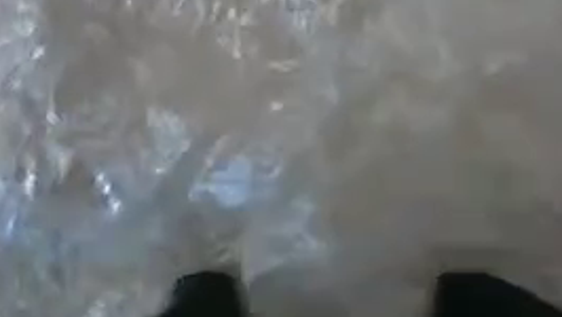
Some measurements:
Estimate depth: the sheet at x=244, y=43. Report lengths in inches. Digits only.
3.7
Depth of pixel x=326, y=136 from the viewer? Report lengths in inches. Digits only.
3.8
Can you tell how far pixel x=546, y=237 is from the camera? Report lengths in inches. Digits only.
3.9
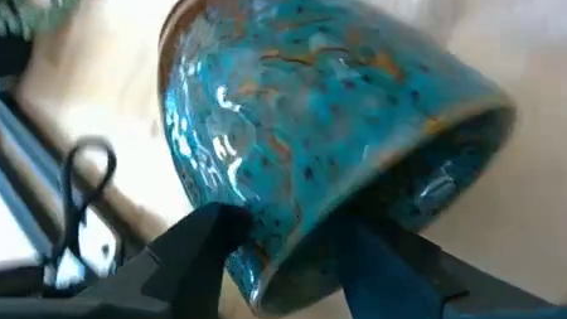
Estimate depth: the mug at x=326, y=127. Report lengths in inches. Digits only.
3.4
Depth of pixel x=521, y=81 from the viewer? Report lengths in inches. Digits only.
6.7
Can you tell how far pixel x=497, y=27 is from the camera? Report lengths in inches. Digits only.
6.9
